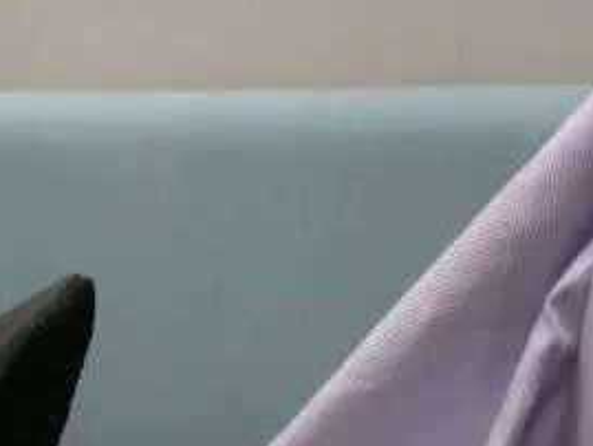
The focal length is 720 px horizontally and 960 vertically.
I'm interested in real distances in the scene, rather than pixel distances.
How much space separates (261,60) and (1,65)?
370mm

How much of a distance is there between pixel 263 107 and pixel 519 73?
32.7 centimetres

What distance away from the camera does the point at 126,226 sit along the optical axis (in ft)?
2.85

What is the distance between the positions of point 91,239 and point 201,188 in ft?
0.48

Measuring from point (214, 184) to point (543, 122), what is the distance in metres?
0.37

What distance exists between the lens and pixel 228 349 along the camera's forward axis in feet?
2.81

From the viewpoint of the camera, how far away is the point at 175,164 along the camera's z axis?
0.86 metres

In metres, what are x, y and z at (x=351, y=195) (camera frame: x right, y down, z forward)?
(0.061, -0.023, 0.824)

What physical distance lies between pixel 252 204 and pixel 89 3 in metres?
0.34

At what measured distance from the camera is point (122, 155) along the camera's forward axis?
34.14 inches

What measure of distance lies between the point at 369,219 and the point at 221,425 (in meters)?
0.26

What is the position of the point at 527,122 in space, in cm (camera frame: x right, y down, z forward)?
(25.4, -8.2, 80.0)

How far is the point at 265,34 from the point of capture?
3.159 feet

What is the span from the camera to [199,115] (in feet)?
2.82

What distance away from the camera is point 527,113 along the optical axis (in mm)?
805

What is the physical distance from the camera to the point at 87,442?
891mm

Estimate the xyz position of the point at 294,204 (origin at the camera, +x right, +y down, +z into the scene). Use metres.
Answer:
(-0.004, -0.015, 0.835)

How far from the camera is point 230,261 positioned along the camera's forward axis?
0.85m
